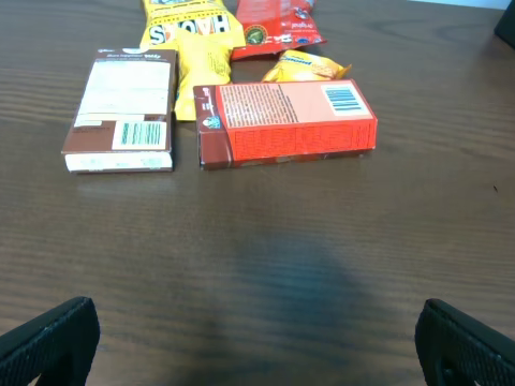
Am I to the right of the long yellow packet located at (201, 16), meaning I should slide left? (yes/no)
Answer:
Yes.
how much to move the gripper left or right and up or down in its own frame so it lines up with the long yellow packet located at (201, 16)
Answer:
Left by 5.9 cm, up by 7.9 cm.
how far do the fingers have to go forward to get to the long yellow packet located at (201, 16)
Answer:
About 35.7 cm.
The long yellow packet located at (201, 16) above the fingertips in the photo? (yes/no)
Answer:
Yes.
